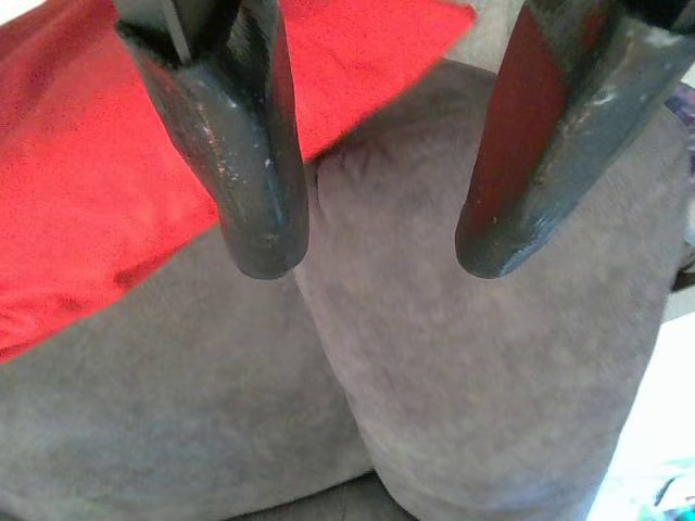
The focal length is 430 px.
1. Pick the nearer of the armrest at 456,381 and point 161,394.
The armrest at 456,381
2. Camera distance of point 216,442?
Around 527 millimeters
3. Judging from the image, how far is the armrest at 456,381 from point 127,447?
Around 410 millimeters
